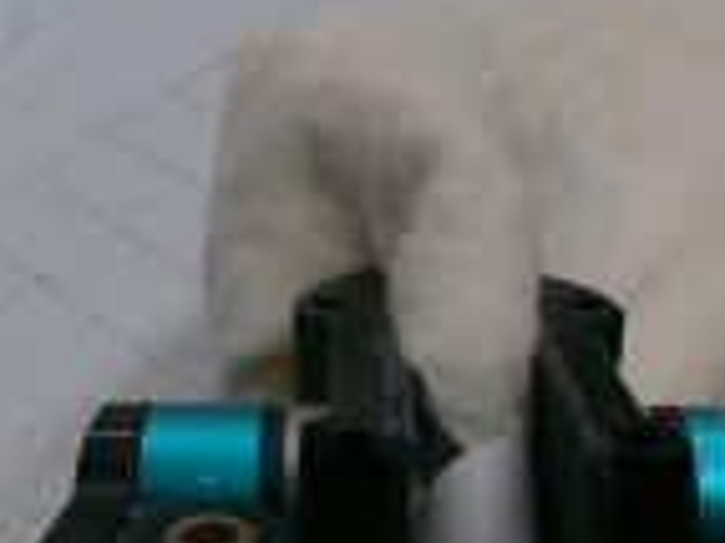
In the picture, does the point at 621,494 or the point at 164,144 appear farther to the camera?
the point at 164,144

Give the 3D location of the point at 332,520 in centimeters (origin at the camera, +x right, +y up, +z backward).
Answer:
(-0.2, -1.7, -7.7)

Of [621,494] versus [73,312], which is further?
[73,312]

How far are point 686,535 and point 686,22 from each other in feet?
0.609

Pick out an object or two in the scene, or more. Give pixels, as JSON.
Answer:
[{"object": "cloth", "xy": [585, 139]}]

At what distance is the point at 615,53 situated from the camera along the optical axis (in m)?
0.229

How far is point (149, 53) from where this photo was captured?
254mm

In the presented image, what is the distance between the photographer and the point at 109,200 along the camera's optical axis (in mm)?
216

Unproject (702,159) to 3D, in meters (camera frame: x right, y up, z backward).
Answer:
(0.063, 0.021, -0.207)

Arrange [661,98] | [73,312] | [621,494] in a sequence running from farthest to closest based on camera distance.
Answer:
[661,98]
[73,312]
[621,494]

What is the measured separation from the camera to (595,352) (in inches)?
3.66

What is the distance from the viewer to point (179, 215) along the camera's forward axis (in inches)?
8.48

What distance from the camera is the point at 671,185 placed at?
7.92 inches

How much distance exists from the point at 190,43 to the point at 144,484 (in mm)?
191

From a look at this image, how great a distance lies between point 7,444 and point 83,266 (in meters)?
0.042

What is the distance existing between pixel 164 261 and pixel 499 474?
0.127 meters

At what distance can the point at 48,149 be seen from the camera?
22.5cm

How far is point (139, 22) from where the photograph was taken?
263 millimetres
